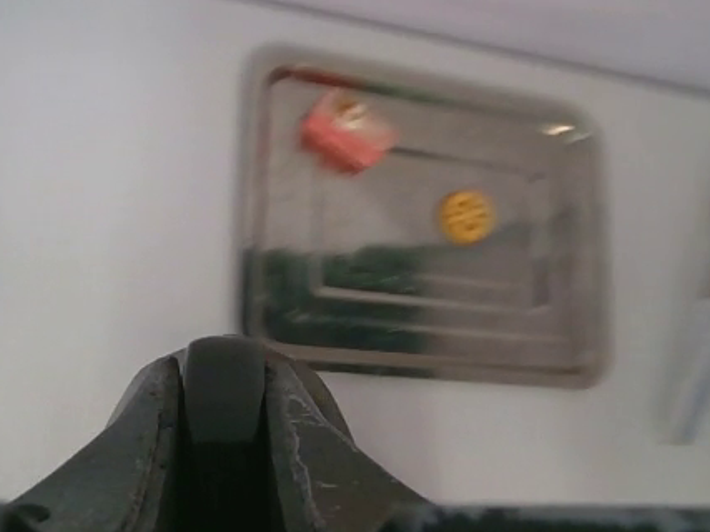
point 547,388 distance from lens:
65.9 centimeters.
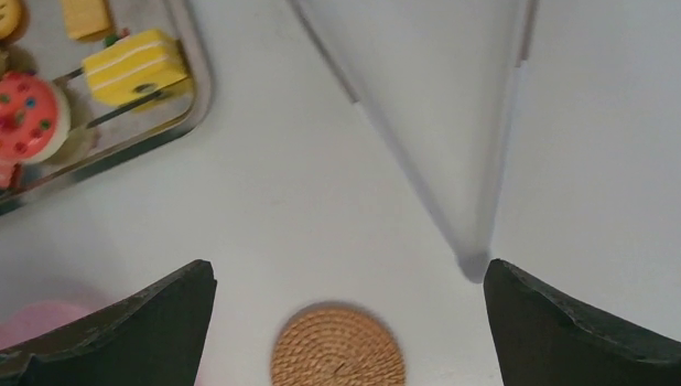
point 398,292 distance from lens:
33.8 centimeters.
